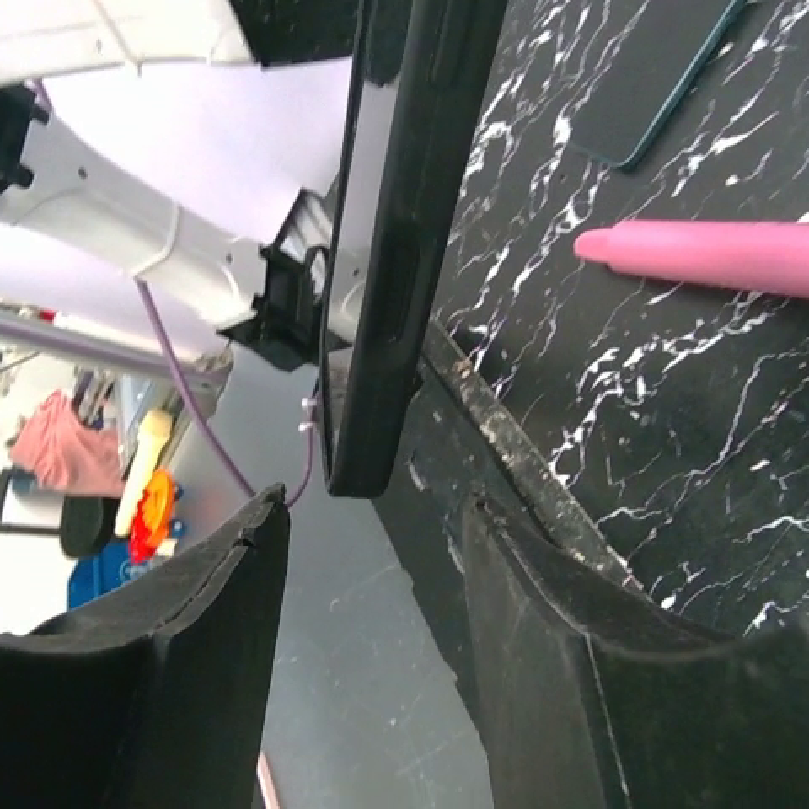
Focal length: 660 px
Q: Figure out the distance from the fingertips to the phone at [675, 34]. In centimeters, please. Answer in a sentence.
A: The distance separating the phone at [675, 34] from the fingertips is 42.2 cm.
